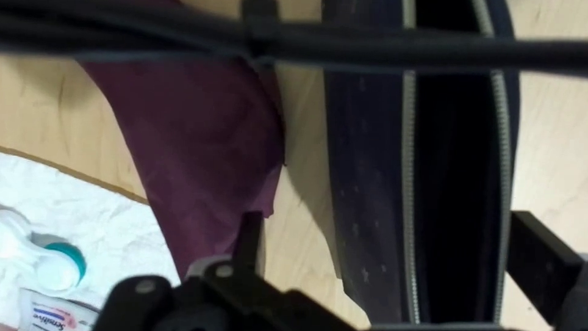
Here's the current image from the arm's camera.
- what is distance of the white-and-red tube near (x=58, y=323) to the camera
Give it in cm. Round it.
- 28 cm from the camera.
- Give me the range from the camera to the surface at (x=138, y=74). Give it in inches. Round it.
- About 8 in.
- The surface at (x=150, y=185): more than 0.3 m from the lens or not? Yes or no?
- No
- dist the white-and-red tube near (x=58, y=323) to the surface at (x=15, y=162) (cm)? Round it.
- Just about 11 cm.
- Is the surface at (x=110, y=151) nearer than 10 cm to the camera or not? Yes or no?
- No
